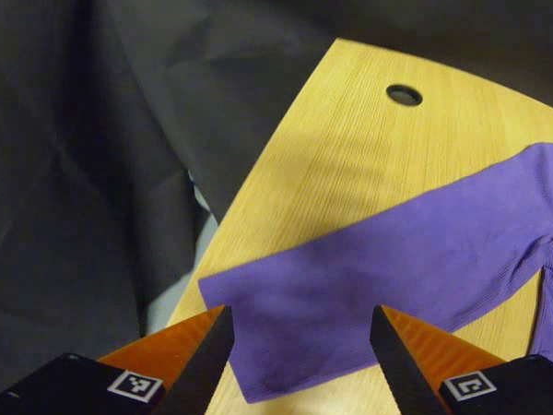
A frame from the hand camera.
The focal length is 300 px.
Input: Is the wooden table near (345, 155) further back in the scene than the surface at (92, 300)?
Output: No.
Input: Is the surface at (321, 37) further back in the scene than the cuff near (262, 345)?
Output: Yes.
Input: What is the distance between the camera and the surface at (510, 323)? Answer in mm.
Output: The surface at (510, 323) is at a depth of 181 millimetres.
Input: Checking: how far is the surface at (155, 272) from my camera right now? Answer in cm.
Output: The surface at (155, 272) has a depth from the camera of 73.2 centimetres.
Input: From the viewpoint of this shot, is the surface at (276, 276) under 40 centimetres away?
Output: Yes.
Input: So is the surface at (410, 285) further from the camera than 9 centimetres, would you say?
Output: Yes.
